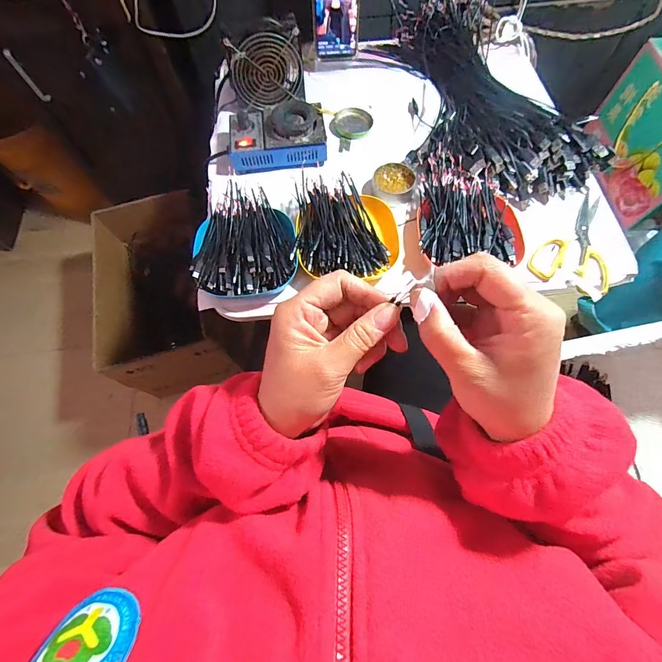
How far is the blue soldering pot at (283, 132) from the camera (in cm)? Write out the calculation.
Edge pixels: (229, 138), (326, 138)
Physical span across the line of sight ≈ 15.6 cm
Apparent span = 326 - 229 = 97 px
Focal length ≈ 340 px
Distance = focal length · physical span / apparent span = 340 · 15.6 / 97 = 54.7 cm
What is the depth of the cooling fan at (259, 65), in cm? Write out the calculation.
Edge pixels: (262, 30), (262, 110)
Physical span across the line of sight ≈ 13.1 cm
Apparent span = 110 - 30 = 80 px
Distance = focal length · physical span / apparent span = 340 · 13.1 / 80 = 55.7 cm
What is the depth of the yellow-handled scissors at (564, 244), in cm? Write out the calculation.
Edge pixels: (588, 189), (588, 295)
Physical span across the line of sight ≈ 15.0 cm
Apparent span = 295 - 189 = 106 px
Distance = focal length · physical span / apparent span = 340 · 15.0 / 106 = 48.1 cm
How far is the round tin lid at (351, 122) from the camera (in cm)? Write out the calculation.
Edge pixels: (329, 123), (373, 123)
Physical span across the line of sight ≈ 7.7 cm
Apparent span = 373 - 329 = 44 px
Distance = focal length · physical span / apparent span = 340 · 7.7 / 44 = 59.5 cm
